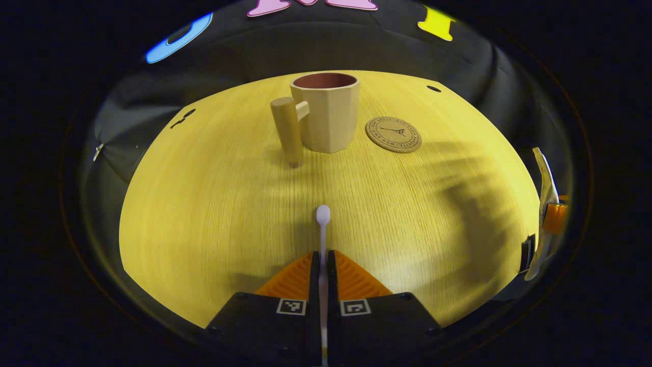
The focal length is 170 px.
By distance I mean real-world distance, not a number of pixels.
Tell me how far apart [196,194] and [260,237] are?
0.422 feet

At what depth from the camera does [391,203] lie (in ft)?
0.53

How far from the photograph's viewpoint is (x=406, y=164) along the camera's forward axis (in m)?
0.19

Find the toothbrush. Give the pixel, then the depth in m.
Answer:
(323, 230), 0.146 m

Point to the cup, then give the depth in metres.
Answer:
(328, 115), 0.150 metres

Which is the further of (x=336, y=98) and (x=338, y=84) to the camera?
(x=338, y=84)

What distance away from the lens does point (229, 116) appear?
0.27 metres

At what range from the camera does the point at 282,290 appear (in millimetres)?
80

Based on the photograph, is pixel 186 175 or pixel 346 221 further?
pixel 186 175

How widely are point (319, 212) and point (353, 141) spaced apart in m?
0.12

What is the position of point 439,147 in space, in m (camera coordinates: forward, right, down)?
(0.205, 0.179, -0.073)

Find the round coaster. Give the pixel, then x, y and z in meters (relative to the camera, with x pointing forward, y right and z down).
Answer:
(393,135), at (0.214, 0.099, -0.087)

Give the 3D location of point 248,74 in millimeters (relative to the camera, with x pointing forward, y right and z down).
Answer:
(353, -246, -407)

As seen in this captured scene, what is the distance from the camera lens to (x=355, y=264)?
113 millimetres

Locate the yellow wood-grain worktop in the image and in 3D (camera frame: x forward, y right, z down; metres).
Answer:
(214, 214), at (0.164, -0.136, 0.037)

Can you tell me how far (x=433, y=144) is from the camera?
207mm

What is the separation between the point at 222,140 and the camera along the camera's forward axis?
0.761ft

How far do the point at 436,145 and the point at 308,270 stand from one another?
0.26 meters

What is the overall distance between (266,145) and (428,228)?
239mm

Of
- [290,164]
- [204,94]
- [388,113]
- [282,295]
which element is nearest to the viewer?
[282,295]

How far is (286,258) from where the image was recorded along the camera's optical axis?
14.0 cm
